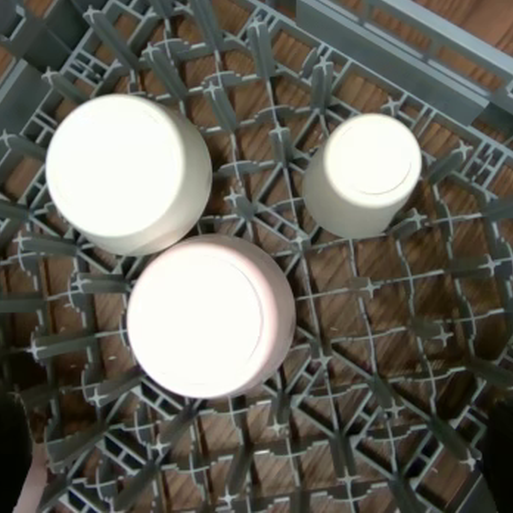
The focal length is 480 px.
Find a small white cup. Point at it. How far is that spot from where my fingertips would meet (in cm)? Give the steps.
Where the fingertips would meet: at (253, 421), depth ~ 9.5 cm
Small white cup: at (127, 154), depth ~ 32.0 cm
Ahead = object depth - fingertip depth = 32.0 - 9.5 = 22.5 cm
Right of the fingertips ~ -8.5 cm
Down from the fingertips ~ -9.6 cm
Distance = sqrt(ahead**2 + right**2 + down**2) = sqrt(22.5**2 + (-8.5)**2 + (-9.6)**2) = 25.9 cm
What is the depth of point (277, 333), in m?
0.305
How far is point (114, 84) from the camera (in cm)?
41.4
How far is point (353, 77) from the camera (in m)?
0.399
